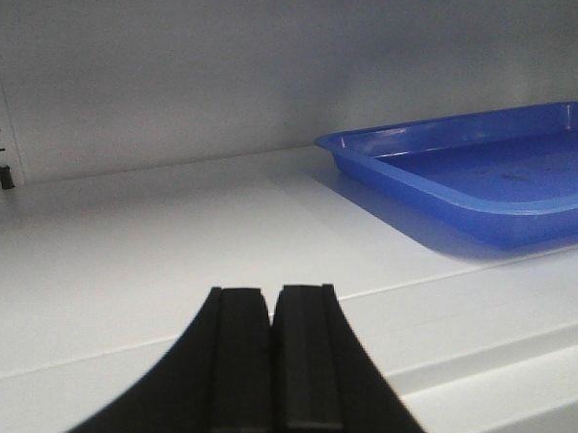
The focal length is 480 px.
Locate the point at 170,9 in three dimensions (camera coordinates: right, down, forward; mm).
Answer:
(-126, -220, 494)

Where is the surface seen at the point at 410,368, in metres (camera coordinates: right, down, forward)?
(0.045, 0.057, 0.184)

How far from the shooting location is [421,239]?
0.288 m

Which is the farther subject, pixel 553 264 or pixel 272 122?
pixel 272 122

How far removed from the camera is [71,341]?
8.42 inches

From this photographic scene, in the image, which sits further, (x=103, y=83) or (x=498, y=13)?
(x=498, y=13)

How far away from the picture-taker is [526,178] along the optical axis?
1.273 ft

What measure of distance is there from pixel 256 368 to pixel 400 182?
0.782ft

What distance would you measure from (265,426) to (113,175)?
1.560 ft

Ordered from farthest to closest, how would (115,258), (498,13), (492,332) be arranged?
(498,13) → (115,258) → (492,332)

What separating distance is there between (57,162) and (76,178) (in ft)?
0.084

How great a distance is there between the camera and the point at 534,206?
0.243 m

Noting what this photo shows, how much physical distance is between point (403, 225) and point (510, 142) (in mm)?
260

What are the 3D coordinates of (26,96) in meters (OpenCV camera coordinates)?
(-0.268, -0.122, 0.476)

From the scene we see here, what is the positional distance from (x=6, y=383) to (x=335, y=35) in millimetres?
494

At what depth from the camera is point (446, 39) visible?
608 mm

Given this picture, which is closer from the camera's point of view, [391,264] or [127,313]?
[127,313]

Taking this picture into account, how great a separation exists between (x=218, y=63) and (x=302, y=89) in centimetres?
10.5

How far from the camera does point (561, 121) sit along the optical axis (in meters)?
0.536

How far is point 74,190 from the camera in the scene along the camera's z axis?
18.28 inches

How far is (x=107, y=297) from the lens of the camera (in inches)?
9.83

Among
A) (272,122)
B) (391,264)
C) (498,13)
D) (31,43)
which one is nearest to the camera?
(391,264)

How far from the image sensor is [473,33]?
24.29 inches
